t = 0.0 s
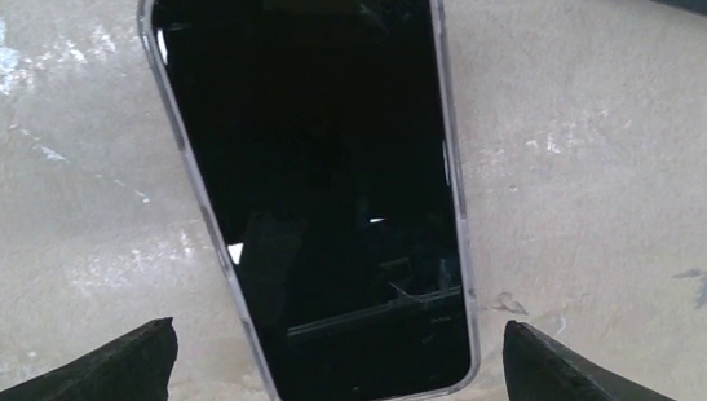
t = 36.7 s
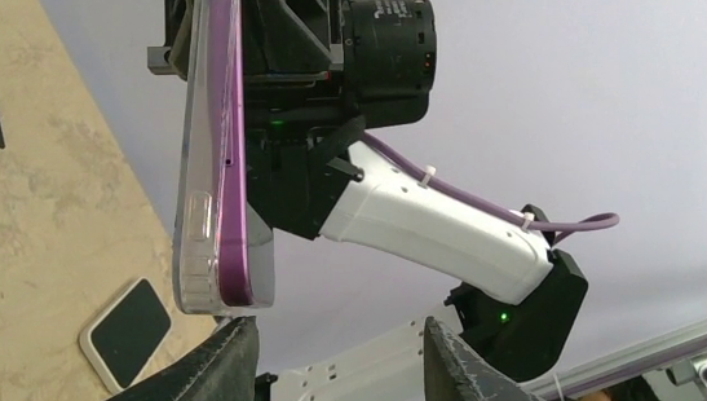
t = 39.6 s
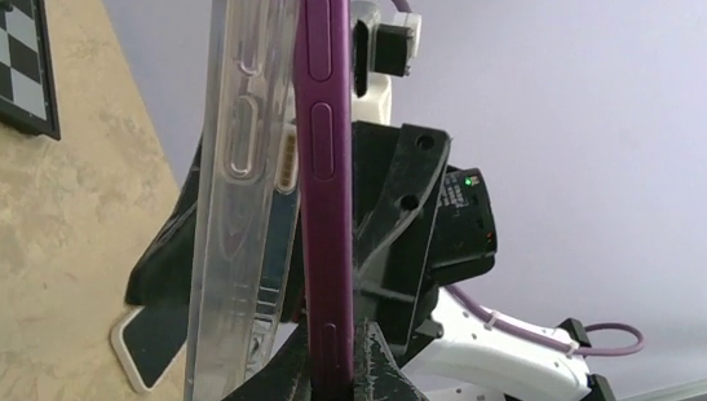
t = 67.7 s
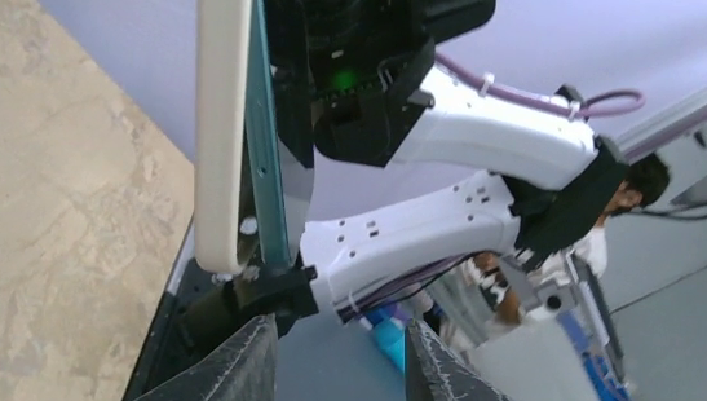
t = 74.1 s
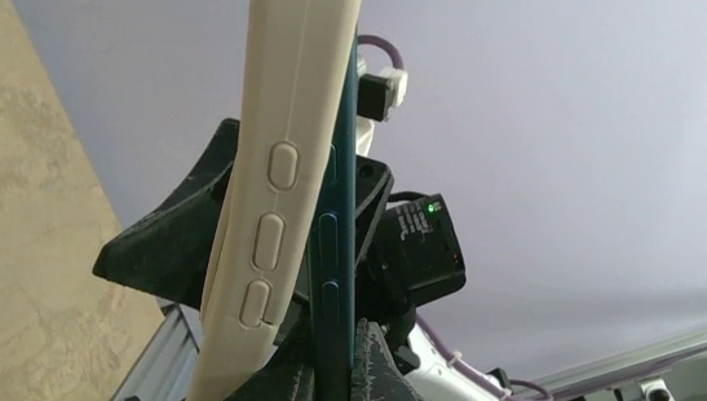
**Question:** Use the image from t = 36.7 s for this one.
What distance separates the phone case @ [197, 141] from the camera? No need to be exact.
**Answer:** Approximately 0.14 metres.

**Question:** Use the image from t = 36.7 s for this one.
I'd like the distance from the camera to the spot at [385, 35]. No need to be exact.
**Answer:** Looks like 0.31 metres.

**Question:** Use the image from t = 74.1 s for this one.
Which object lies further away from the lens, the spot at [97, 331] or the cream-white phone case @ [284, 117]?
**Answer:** The more distant is the spot at [97, 331].

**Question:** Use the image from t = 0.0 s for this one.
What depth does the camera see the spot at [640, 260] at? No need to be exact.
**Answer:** I'd say 0.19 metres.

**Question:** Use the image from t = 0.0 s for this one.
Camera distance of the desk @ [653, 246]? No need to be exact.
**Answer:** Somewhere near 0.19 metres.

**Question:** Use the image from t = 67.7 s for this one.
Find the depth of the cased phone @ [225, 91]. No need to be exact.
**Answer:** 0.13 metres.

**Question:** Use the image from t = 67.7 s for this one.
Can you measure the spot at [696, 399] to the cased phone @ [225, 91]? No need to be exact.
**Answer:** Around 3.11 metres.

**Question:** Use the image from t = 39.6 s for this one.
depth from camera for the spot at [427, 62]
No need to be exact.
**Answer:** 0.74 metres from the camera.

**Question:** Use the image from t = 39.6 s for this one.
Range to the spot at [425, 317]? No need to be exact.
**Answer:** Somewhere near 0.39 metres.

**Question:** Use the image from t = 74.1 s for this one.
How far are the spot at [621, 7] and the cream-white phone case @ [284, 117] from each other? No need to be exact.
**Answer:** My estimate is 0.75 metres.

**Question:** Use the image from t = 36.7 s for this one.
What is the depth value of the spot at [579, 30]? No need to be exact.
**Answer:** The spot at [579, 30] sits about 0.73 metres away.

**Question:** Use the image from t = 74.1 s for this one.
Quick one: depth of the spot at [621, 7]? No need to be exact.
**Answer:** About 0.70 metres from the camera.

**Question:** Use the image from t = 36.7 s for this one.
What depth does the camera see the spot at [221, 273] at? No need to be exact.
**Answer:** Its depth is about 0.13 metres.

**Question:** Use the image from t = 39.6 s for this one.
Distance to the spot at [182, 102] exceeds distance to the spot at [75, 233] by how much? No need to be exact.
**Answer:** 0.24 metres.

